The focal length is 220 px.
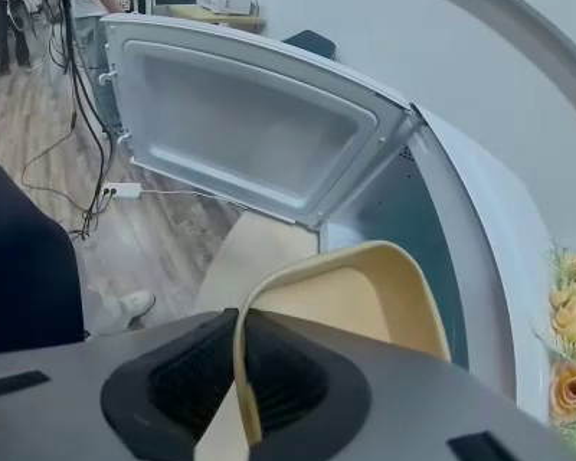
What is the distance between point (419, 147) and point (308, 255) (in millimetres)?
242

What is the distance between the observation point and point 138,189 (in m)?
1.003

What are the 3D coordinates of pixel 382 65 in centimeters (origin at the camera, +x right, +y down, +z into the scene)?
(55.8, -87.0, 98.7)

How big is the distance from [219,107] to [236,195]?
0.490 feet

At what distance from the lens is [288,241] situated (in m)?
0.377

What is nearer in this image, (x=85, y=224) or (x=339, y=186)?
(x=339, y=186)

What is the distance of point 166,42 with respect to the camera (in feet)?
0.482

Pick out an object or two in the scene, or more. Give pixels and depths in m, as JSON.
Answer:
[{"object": "open door", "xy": [251, 128], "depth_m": 0.242}]

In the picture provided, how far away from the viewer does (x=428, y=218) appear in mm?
364

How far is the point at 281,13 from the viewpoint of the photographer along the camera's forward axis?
1.143m

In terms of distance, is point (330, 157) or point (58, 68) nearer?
point (330, 157)

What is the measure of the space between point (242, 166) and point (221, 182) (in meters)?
0.049

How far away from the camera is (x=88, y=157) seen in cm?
95.4

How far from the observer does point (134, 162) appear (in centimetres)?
30.7

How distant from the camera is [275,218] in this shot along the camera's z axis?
15.03 inches

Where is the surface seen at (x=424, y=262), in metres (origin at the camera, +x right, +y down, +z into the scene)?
(0.266, 0.066, 0.410)

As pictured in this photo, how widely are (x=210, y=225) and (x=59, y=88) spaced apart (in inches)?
84.81

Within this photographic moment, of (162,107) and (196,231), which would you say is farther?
(196,231)
